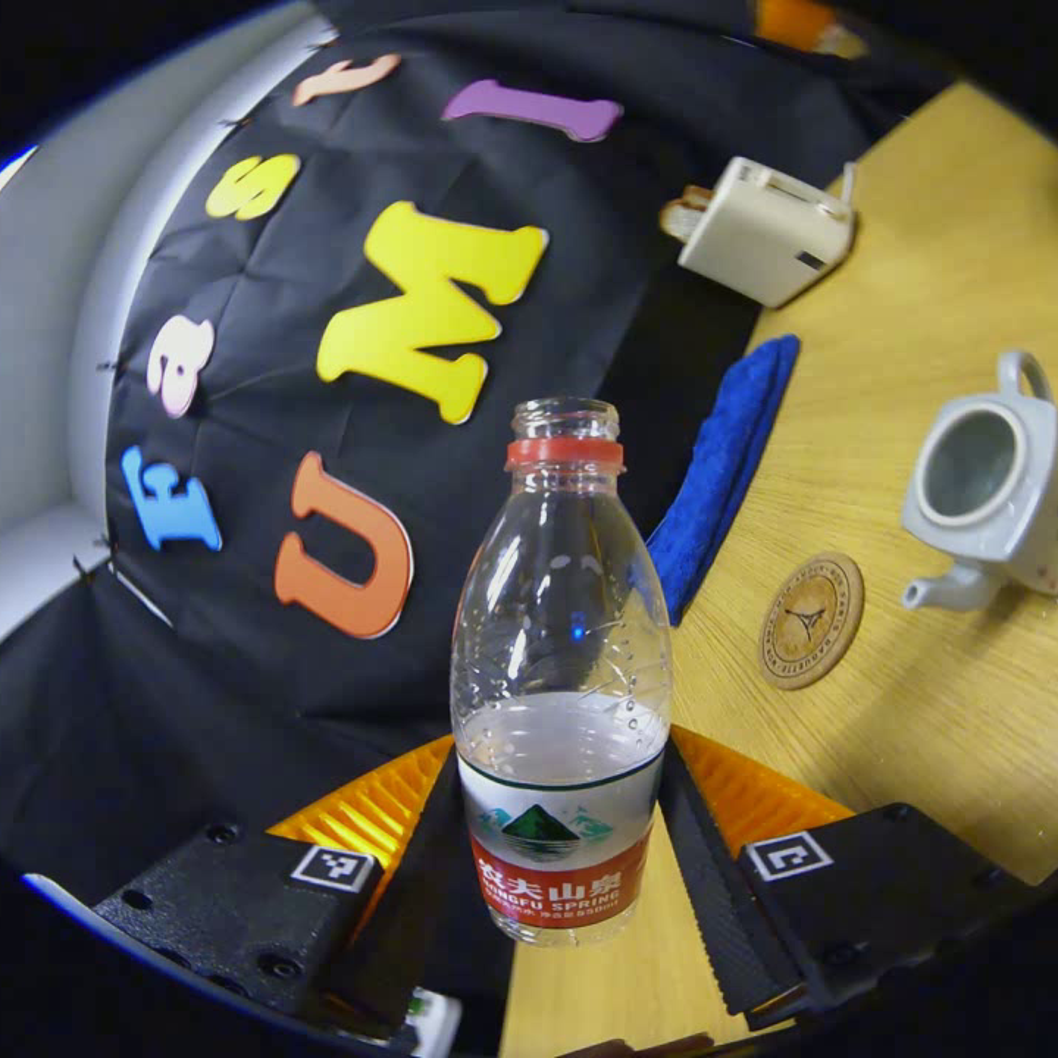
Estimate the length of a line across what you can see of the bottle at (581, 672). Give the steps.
True span ≈ 5.1 cm
Opposite edges: (451, 672), (672, 672)
Span in the image = 672 - 451 = 221 px
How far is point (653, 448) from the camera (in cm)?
59.9
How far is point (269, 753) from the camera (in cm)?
63.3
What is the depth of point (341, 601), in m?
0.70
